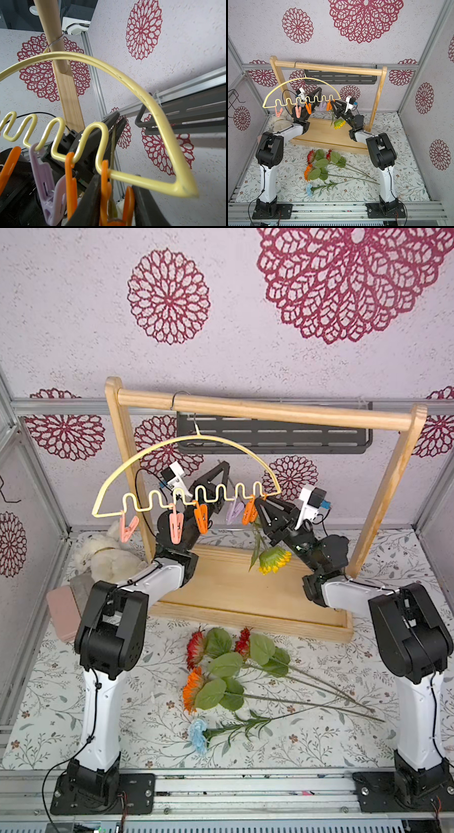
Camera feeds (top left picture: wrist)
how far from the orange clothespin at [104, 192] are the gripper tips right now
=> 0.013 m
